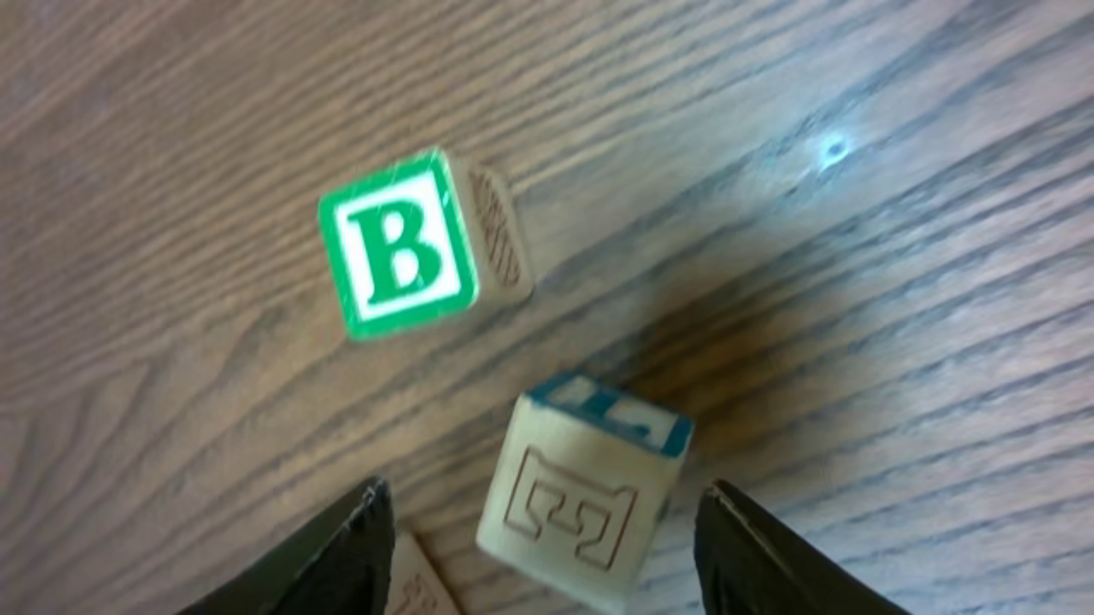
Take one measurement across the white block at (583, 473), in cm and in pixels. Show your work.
Physical size ~ 3.8 cm
Edges: (540, 580), (616, 392)
Apparent size = sqrt((616 - 540)**2 + (580 - 392)**2) = 203 px
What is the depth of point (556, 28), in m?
0.124
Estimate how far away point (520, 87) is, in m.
0.127
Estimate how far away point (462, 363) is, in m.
0.135
